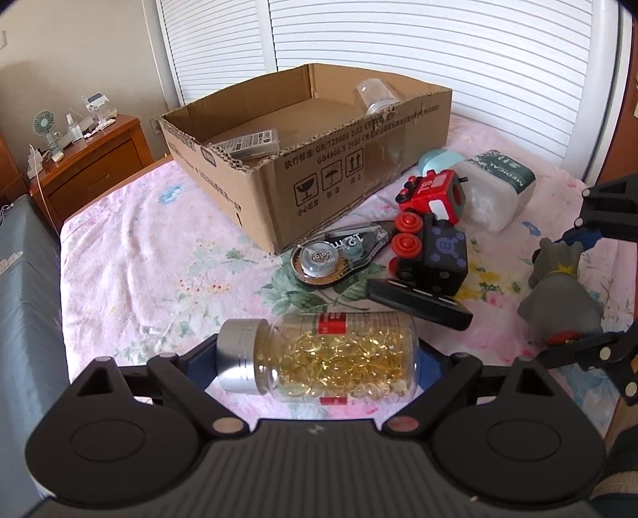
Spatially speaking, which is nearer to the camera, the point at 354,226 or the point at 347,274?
the point at 347,274

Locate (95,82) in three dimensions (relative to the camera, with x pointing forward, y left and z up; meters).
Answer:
(0.831, 0.962, 0.811)

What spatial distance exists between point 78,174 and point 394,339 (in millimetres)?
1082

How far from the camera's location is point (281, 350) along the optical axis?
0.123 metres

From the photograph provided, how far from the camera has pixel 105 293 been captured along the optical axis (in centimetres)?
20.7

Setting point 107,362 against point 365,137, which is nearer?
point 107,362

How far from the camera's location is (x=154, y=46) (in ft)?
3.067

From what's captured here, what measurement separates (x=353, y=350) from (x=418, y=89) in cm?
30.2

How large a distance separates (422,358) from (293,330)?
57 mm

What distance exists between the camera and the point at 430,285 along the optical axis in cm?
17.4

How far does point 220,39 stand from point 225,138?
0.772 m

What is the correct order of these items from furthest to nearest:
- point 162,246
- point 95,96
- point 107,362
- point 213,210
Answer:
point 95,96 > point 213,210 > point 162,246 > point 107,362

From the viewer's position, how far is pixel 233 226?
245 mm

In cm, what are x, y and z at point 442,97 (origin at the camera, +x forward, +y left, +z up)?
(24.2, -12.7, 17.1)

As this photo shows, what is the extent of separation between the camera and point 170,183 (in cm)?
30.9

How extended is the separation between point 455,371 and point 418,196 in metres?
0.146

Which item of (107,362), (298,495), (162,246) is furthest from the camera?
(162,246)

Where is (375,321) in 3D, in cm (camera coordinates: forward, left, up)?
(12.7, -2.7, -2.4)

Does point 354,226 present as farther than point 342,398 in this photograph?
Yes

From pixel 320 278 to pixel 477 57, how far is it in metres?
0.511

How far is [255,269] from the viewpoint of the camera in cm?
20.8

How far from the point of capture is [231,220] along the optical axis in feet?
0.823

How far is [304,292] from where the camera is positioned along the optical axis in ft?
0.638
